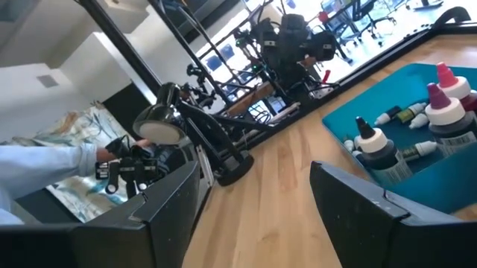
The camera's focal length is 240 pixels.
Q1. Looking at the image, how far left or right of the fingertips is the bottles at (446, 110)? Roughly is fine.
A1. Looks like 184 millimeters to the right.

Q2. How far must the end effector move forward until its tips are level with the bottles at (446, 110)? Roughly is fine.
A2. Still 122 millimeters.

